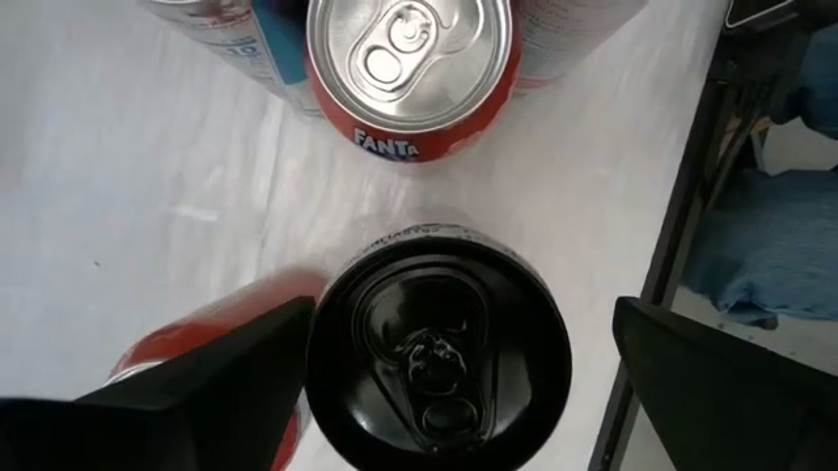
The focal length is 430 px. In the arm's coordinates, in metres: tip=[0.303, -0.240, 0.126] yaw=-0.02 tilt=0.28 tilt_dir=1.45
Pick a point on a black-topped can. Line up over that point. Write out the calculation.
Black-topped can: at (437, 368)
Going straight down, the gripper lands at: (462, 313)
Error right in the picture ≈ -0.008 m
Error up in the picture ≈ -0.004 m
Picture right, in the arm's axes = (cos(yaw), sin(yaw)) = (cos(-0.02), sin(-0.02)) = (1.000, -0.020)
Picture up, in the arm's axes = (-sin(yaw), cos(yaw)) = (0.020, 1.000)
Move = error right * picture right + error up * picture up = -0.008 * (1.000, -0.020) + (-0.004) * (0.020, 1.000) = (-0.008, -0.004) m
New position = tip + move = (0.303, -0.240) + (-0.008, -0.004) = (0.295, -0.244) m
Distance to move = sqrt((-0.008)^2 + (-0.004)^2) = 0.009 m
Lined up before the move (within 0.02 m)? 0.009 < 0.02, so yes
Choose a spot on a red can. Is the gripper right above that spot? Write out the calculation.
Red can: at (411, 60)
Going straight down, the gripper lands at: (462, 313)
Error right in the picture ≈ -0.012 m
Error up in the picture ≈ 0.065 m
Picture right, in the arm's axes = (cos(yaw), sin(yaw)) = (cos(-0.02), sin(-0.02)) = (1.000, -0.020)
Picture up, in the arm's axes = (-sin(yaw), cos(yaw)) = (0.020, 1.000)
Move = error right * picture right + error up * picture up = -0.012 * (1.000, -0.020) + 0.065 * (0.020, 1.000) = (-0.011, 0.065) m
New position = tip + move = (0.303, -0.240) + (-0.011, 0.065) = (0.292, -0.175) m
Distance to move = sqrt((-0.011)^2 + 0.065^2) = 0.066 m
Lined up (within 0.02 m)? 0.066 >= 0.02, so no
